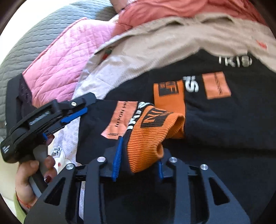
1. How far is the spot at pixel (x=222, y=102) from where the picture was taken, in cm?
11.4 cm.
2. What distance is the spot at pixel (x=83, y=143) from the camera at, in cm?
16.3 cm.
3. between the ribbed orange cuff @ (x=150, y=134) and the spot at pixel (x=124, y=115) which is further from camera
The spot at pixel (x=124, y=115).
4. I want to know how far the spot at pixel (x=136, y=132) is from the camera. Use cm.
10.9 cm.
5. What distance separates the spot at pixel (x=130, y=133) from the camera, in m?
0.112 m.
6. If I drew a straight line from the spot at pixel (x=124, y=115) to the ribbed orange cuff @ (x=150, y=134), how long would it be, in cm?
8.0 cm.
